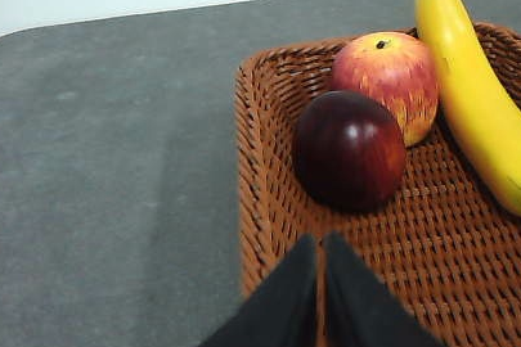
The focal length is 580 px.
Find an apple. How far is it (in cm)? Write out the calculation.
Location: (386, 82)
Edge pixels: (348, 41), (437, 112)
Span in pixels = sqrt((437 - 348)**2 + (112 - 41)**2) = 114 px
Real span ~ 7.1 cm
Distance = focal length * real span / span in pixels = 580 * 7.1 / 114 = 36.1 cm
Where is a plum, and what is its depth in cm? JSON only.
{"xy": [349, 152], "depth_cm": 30.3}
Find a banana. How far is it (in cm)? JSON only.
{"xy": [484, 100], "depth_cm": 34.2}
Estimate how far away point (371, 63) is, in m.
0.353
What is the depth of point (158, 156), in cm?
41.8
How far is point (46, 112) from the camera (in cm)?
49.5
